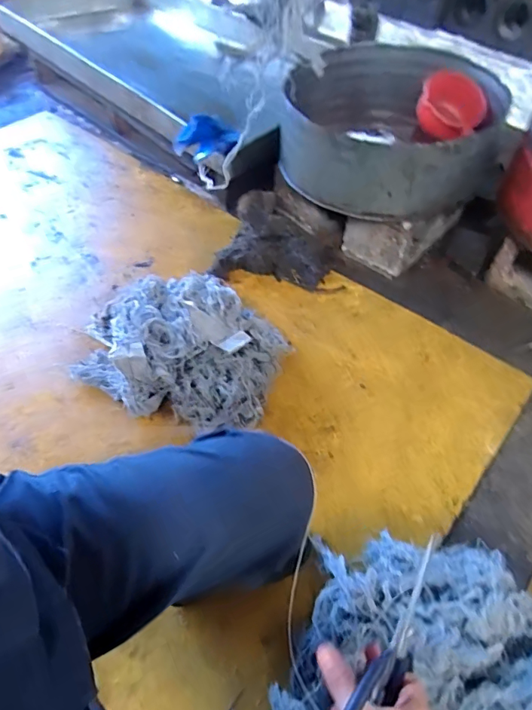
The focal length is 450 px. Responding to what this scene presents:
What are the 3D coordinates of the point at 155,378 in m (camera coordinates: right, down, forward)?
(-0.233, 0.050, 0.955)

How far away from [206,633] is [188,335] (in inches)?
21.60

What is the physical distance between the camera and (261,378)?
1.021m

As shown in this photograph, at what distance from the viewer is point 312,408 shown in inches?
39.18

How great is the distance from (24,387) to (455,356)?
999 millimetres

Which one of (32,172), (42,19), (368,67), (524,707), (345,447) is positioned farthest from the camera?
(42,19)

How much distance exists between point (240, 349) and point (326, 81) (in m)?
0.841

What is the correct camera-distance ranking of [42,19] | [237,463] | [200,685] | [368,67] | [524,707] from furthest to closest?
[42,19]
[368,67]
[200,685]
[524,707]
[237,463]

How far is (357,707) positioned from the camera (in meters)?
0.318

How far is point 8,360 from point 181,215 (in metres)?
0.631

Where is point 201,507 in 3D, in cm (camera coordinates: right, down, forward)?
(-5.7, 13.6, 40.3)

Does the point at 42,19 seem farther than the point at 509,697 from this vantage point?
Yes

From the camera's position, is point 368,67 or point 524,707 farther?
point 368,67

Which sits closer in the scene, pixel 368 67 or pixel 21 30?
pixel 368 67

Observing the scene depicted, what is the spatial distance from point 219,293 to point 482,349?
63.7 centimetres

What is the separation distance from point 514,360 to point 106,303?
100.0cm

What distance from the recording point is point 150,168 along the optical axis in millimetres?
1517

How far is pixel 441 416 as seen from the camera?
977mm

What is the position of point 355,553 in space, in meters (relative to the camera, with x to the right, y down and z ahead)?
(0.160, 0.355, 0.809)

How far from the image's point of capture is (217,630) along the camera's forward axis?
2.473 ft

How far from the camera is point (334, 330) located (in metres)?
1.125

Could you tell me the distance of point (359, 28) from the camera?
168.7 cm

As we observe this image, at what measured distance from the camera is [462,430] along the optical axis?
95.4cm
